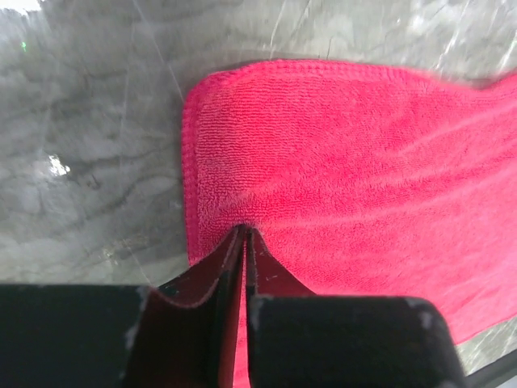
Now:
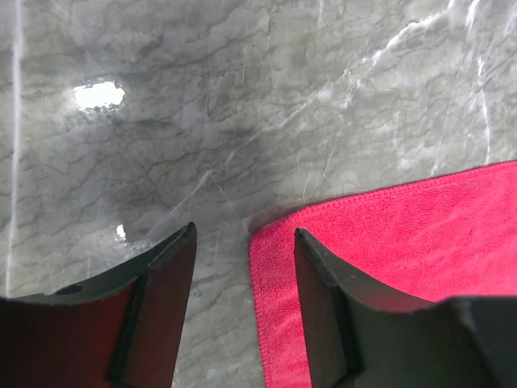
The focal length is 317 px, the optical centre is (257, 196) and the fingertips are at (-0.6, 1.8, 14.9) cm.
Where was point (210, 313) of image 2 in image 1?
[116, 217]
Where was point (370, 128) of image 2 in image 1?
out of view
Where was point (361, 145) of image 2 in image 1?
out of view
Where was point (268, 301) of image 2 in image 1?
[205, 206]
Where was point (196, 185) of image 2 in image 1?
out of view
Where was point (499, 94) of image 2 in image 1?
out of view
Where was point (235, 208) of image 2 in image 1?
[157, 40]
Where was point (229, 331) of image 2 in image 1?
[147, 247]
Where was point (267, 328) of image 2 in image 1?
[201, 246]
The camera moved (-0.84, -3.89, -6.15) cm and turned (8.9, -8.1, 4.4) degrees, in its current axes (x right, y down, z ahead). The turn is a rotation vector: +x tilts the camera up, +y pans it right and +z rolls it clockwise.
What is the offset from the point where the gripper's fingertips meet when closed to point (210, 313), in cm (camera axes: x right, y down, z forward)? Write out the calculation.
Same point in image 1: (116, 217)
Lens distortion: small
Without the rotation = (116, 217) rotated by (-8.9, 8.1, -4.4) degrees = (168, 274)
Shift in x = 168 - 210 = -42 px
Pixels from centre = 168 - 257 = -89 px
Depth = (focal length · move right - pixels from centre · move ahead) / shift = (317 · (-0.84) - (-89) · (-6.15)) / (-42) = (-266.28 - 547.35) / (-42) = -813.63 / (-42) = 19.4 cm
Right of the camera = (x - centre x) · depth / focal length = (210 - 257) · 19.4 / 317 = -2.9 cm
Down from the camera = (y - centre y) · depth / focal length = (313 - 196) · 19.4 / 317 = 7.2 cm
From the fingertips = (right, down, depth) - fingertips = (-2.9, 7.2, 19.4) - (-0.6, 1.8, 14.9) = (-2.3, 5.4, 4.5) cm
Between the fingers? no
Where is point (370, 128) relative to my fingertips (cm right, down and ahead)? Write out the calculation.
Same point in image 1: out of view, so can't triangulate
Depth by eye ≈ 18.1 cm
Right of the camera = (x - centre x) · depth / focal length = (370 - 257) · 18.1 / 317 = 6.5 cm
Down from the camera = (y - centre y) · depth / focal length = (128 - 196) · 18.1 / 317 = -3.9 cm
From the fingertips = (right, down, depth) - fingertips = (6.5, -3.9, 18.1) - (-0.6, 1.8, 14.9) = (7.1, -5.7, 3.2) cm
Between the fingers? no
